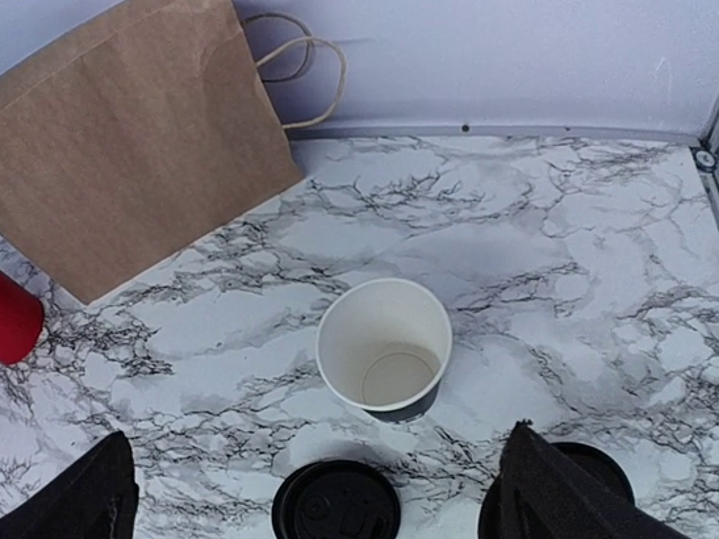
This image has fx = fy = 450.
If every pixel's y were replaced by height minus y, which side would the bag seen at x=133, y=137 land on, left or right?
Left.

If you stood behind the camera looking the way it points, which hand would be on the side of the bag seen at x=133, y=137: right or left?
Left.

